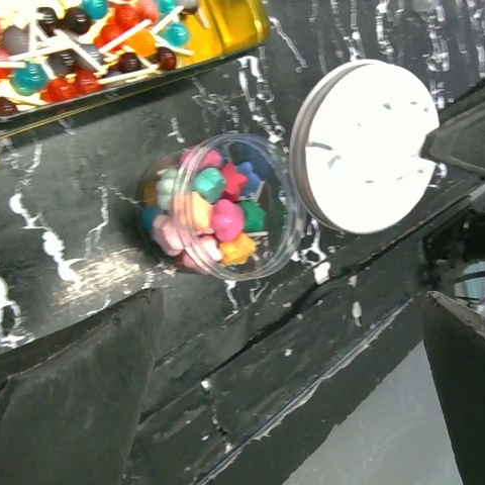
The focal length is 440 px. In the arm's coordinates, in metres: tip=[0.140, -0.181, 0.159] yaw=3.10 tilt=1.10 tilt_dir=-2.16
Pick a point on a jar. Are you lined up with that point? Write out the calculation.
Jar: pixel (223, 212)
Spot straight below the gripper: (112, 274)
Gap right in the image ≈ 0.046 m
Gap up in the image ≈ 0.036 m
Image right, in the arm's axes = (cos(yaw), sin(yaw)) = (cos(3.10), sin(3.10)) = (-0.999, 0.042)
Image up, in the arm's axes = (-sin(yaw), cos(yaw)) = (-0.042, -0.999)
Move = gap right × image right + gap up × image up = 0.046 × (-0.999, 0.042) + 0.036 × (-0.042, -0.999) = (-0.047, -0.034) m
New position = tip + move = (0.140, -0.181) + (-0.047, -0.034) = (0.093, -0.215) m
Length of the move = √((-0.047)² + (-0.034)²) = 0.058 m
Lined up (within 0.02 m)? 0.058 ≥ 0.02, so no
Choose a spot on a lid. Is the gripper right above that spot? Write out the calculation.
Lid: pixel (369, 116)
Spot straight below the gripper: (112, 274)
Gap right in the image ≈ 0.063 m
Gap up in the image ≈ 0.078 m
Image right, in the arm's axes = (cos(yaw), sin(yaw)) = (cos(3.10), sin(3.10)) = (-0.999, 0.042)
Image up, in the arm's axes = (-sin(yaw), cos(yaw)) = (-0.042, -0.999)
Move = gap right × image right + gap up × image up = 0.063 × (-0.999, 0.042) + 0.078 × (-0.042, -0.999) = (-0.066, -0.075) m
New position = tip + move = (0.140, -0.181) + (-0.066, -0.075) = (0.074, -0.256) m
Length of the move = √((-0.066)² + (-0.075)²) = 0.100 m
Lined up (within 0.02 m)? 0.100 ≥ 0.02, so no
